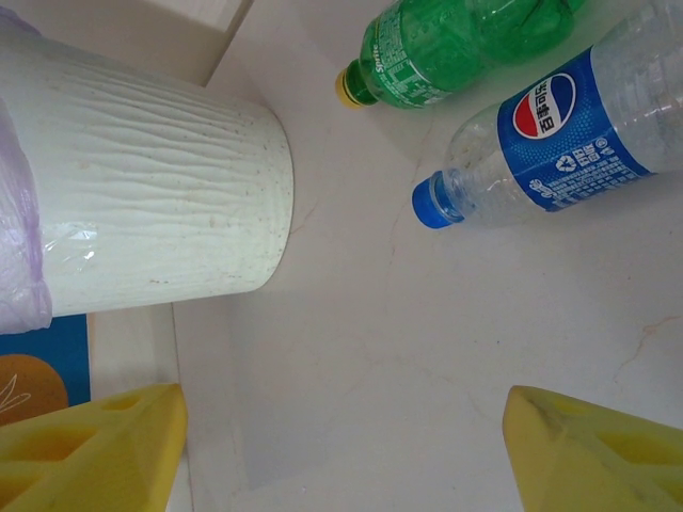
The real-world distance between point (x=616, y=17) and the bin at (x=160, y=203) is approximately 31.3 cm.
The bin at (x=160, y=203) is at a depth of 33.3 cm.
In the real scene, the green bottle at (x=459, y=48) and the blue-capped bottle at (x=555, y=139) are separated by 7.6 cm, point to point.
